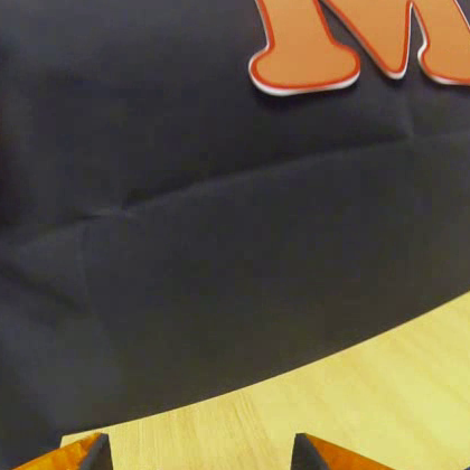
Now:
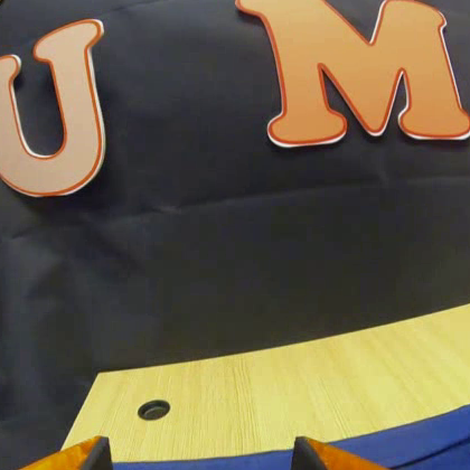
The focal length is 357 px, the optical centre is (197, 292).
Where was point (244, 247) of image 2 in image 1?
[228, 253]
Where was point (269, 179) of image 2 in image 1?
[254, 148]
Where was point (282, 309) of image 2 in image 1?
[288, 327]
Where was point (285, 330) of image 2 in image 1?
[294, 352]
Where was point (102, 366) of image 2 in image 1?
[64, 429]
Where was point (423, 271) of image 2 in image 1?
[452, 253]
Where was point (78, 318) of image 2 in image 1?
[17, 378]
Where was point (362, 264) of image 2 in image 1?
[385, 255]
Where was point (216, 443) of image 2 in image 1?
out of view
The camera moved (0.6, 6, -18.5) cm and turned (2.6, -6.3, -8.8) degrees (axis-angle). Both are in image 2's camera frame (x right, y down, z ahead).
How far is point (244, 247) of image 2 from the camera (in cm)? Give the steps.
In image 1: (228, 253)
Lens distortion: too large to triangulate
Estimated depth ≈ 57.0 cm
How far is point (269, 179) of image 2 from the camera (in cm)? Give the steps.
In image 1: (254, 148)
Lens distortion: too large to triangulate
Estimated depth ≈ 51.1 cm
